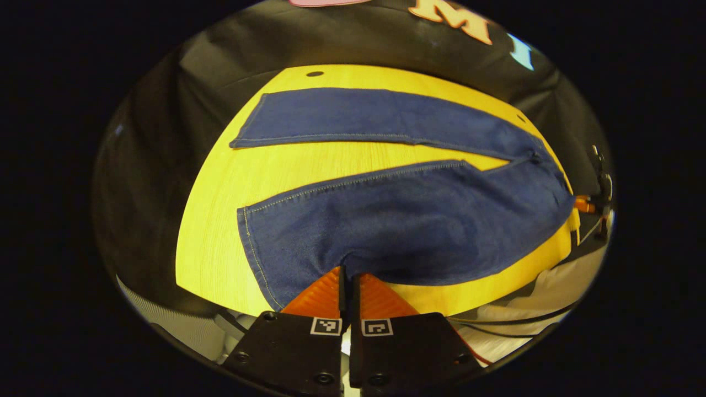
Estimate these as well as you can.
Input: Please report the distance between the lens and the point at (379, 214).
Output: Around 7.4 in.
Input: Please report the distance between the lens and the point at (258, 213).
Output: Around 7.4 in.
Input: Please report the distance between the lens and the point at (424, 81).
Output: Around 16.9 in.
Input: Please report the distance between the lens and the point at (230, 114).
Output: Around 20.7 in.
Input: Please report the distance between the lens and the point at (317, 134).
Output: Around 10.3 in.
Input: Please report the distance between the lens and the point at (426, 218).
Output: Around 7.4 in.
